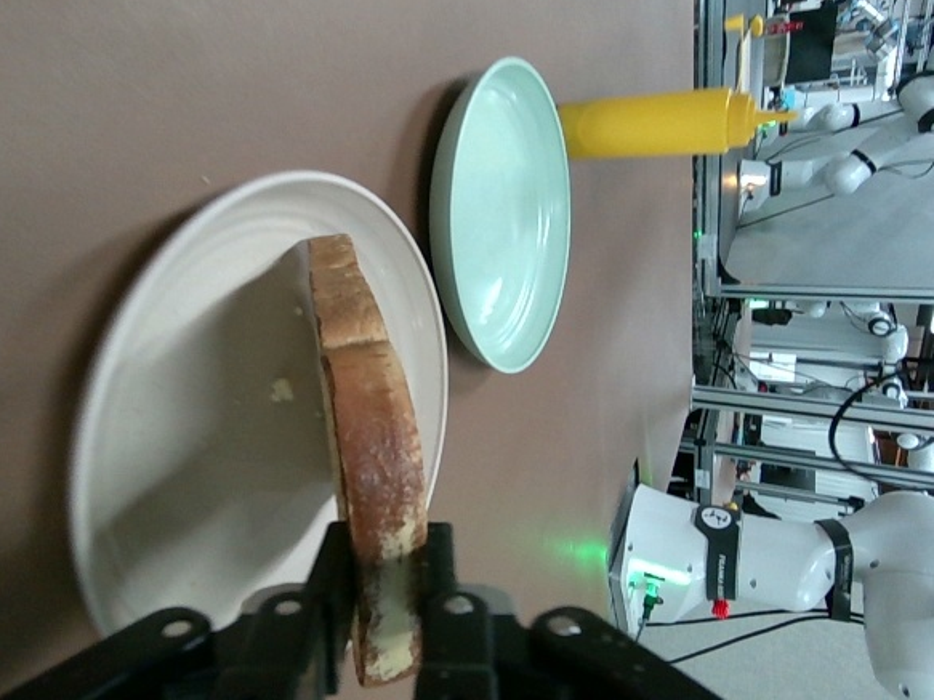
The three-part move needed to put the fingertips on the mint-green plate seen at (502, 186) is six centimetres to the right, thirteen centimetres up and twenty-eight centimetres forward.
